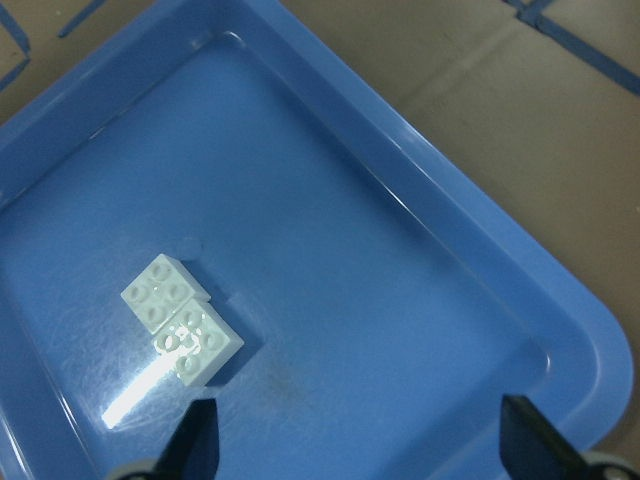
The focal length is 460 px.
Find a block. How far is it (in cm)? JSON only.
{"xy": [158, 292], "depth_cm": 24.5}
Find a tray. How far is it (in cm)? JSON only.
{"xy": [214, 142], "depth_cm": 28.8}
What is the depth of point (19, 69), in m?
0.35
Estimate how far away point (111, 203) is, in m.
0.29
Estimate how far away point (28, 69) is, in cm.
34.4
